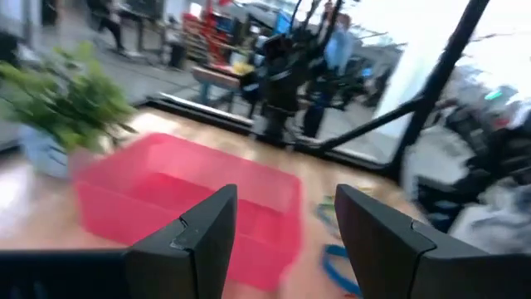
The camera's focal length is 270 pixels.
Suppose the pink bin at x=138, y=187 and a cup placed at the exact middle of the image trade positions. Which way does the pink bin at x=138, y=187 travel, left or right?
right

Which direction of camera yaw, right or left, would take the potted plant at x=65, y=100 farther from the middle of the image?
right

Which half of a non-mirrored copy of this photo contains the potted plant at x=65, y=100, left or right?
left

With sorted(objs, key=lambda o: o.x), would the pink bin at x=138, y=187 appear before or after a detection at the image's centre column?
before

